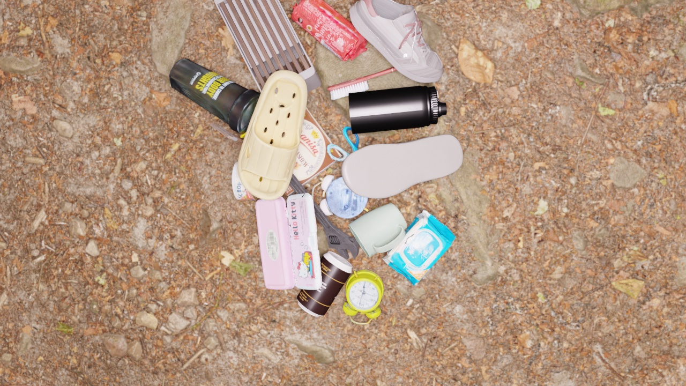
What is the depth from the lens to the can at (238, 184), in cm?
104.9
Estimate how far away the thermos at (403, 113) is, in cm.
102.0
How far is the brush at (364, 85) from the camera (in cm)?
105.1
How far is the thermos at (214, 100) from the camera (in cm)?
104.0
